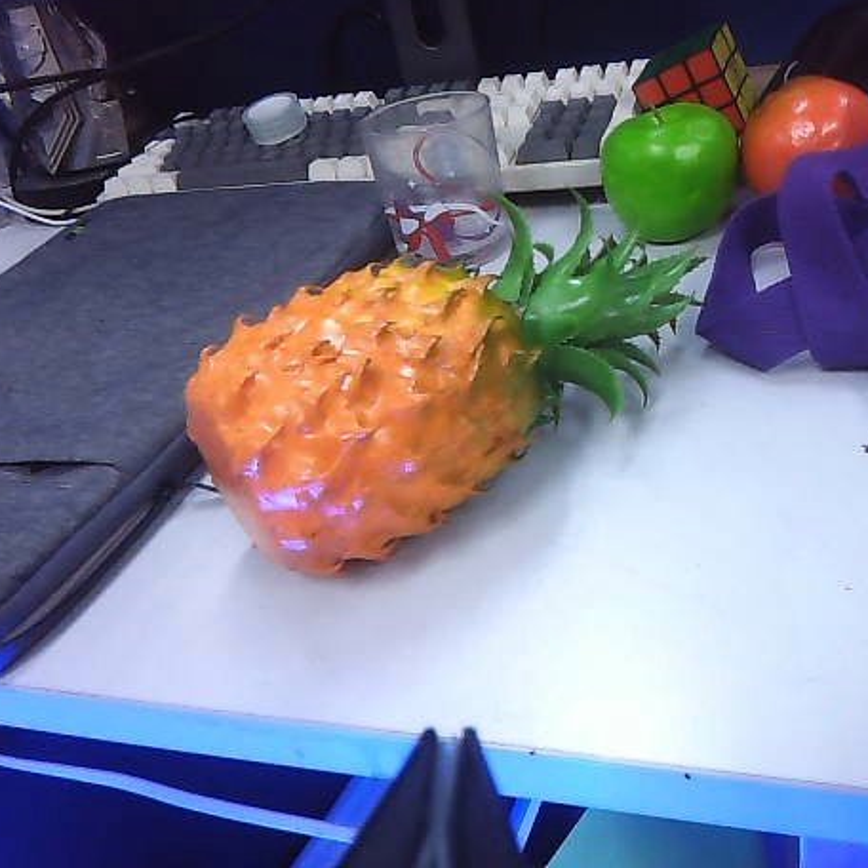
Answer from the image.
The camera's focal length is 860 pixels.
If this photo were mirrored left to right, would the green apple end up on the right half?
No.
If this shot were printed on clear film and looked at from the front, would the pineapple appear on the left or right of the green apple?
Left.
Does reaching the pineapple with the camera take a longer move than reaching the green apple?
No.
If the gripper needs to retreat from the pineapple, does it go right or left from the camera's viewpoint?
Right.
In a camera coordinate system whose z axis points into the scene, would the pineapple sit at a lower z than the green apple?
Yes.
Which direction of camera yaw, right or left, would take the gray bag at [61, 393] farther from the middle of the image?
Right.
